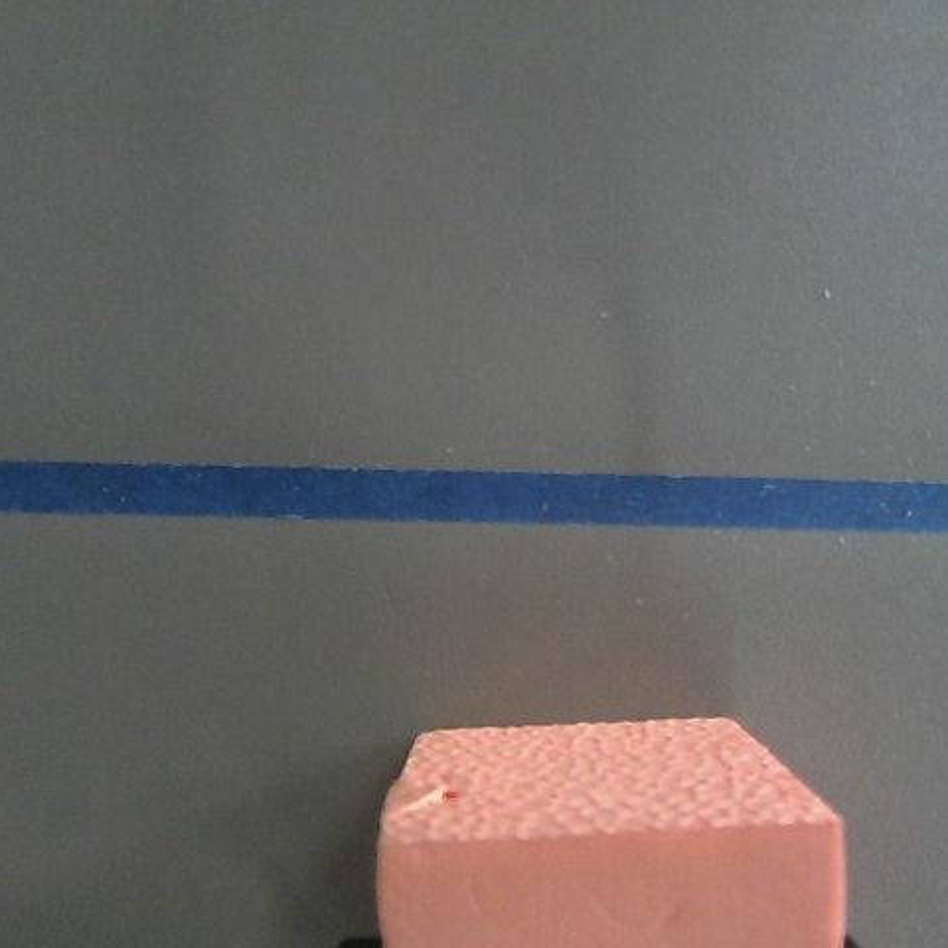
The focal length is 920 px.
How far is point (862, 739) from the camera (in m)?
0.17
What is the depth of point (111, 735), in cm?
16.9
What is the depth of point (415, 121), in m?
0.18
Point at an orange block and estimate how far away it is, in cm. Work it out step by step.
Pixel: (658, 834)
Endpoints: (382, 833), (842, 833)
Size in pixels = 842 - 382 = 460 px
Actual size ≈ 5.7 cm
Distance = focal length * actual size / size in pixels = 920 * 5.7 / 460 = 11.4 cm
